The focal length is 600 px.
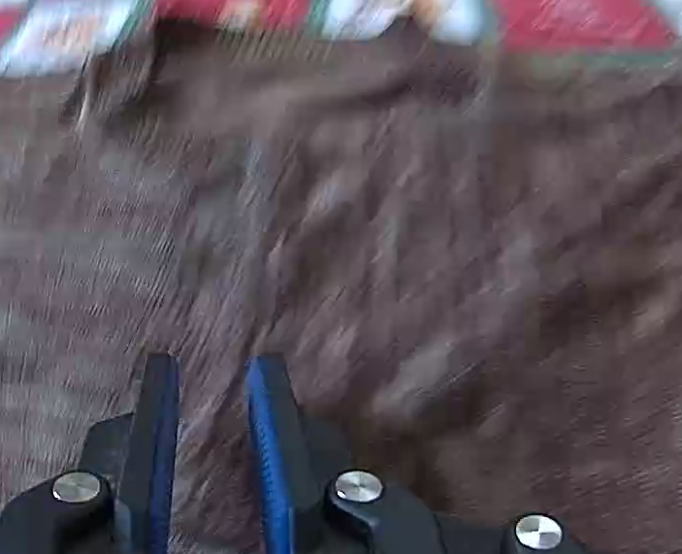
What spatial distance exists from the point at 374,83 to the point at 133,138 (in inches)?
3.77

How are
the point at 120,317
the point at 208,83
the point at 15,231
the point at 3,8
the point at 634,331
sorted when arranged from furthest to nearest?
the point at 3,8, the point at 208,83, the point at 15,231, the point at 120,317, the point at 634,331

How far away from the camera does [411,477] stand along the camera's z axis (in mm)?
125

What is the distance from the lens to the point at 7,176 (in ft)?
0.681

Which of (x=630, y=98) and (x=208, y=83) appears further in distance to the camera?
(x=208, y=83)

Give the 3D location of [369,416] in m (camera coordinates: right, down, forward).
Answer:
(0.007, 0.032, 0.135)

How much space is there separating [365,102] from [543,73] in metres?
0.070

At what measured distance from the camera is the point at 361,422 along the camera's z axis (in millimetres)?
135

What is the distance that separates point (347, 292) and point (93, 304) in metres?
0.075

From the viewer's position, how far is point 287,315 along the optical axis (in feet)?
0.511

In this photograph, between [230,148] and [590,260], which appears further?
[230,148]

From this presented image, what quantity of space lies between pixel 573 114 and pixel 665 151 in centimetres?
3.5

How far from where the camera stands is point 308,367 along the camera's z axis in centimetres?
14.6

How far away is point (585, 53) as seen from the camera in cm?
24.5

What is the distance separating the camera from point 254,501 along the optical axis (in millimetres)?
127

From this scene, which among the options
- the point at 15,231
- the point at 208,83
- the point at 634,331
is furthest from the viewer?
the point at 208,83

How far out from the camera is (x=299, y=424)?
96 millimetres

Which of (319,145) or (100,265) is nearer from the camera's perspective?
(100,265)

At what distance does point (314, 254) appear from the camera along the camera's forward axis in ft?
0.547

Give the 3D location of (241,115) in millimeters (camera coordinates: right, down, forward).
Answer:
(-37, -61, 221)

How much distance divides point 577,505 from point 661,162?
0.105m

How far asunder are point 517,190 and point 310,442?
108mm

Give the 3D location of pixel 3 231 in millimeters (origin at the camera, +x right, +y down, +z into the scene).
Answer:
(-119, -15, 189)
